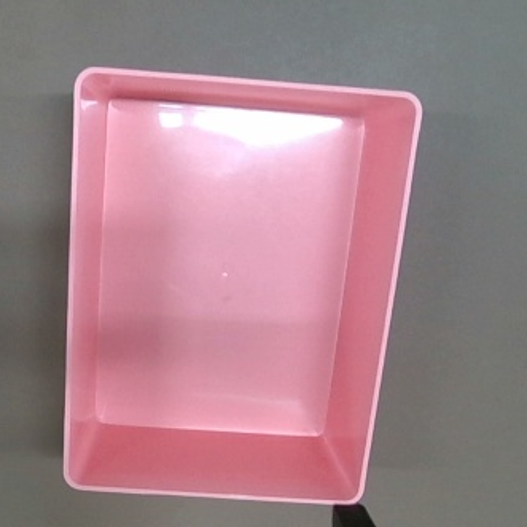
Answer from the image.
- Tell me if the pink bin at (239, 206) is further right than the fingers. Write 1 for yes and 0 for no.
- 1
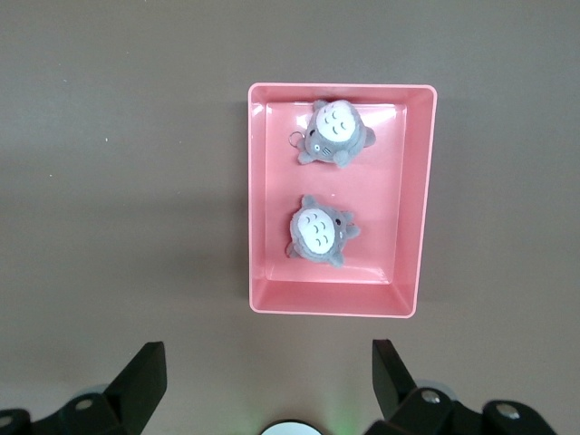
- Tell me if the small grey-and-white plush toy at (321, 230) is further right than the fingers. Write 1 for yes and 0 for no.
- 1
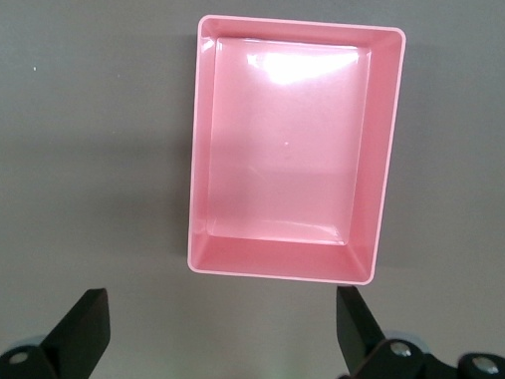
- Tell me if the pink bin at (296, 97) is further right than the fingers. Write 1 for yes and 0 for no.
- 1
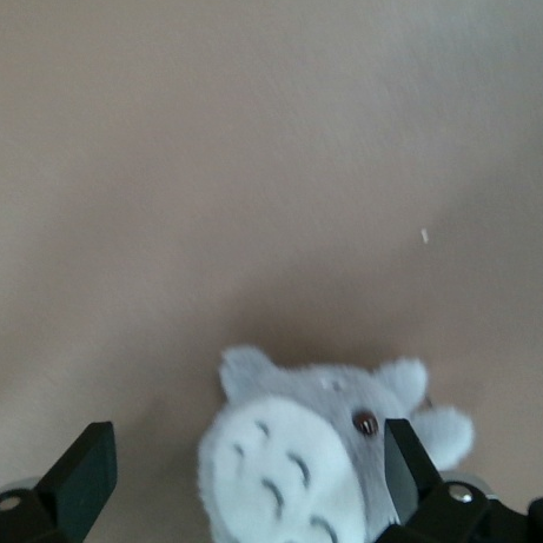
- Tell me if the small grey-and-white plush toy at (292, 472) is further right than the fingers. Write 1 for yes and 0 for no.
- 1
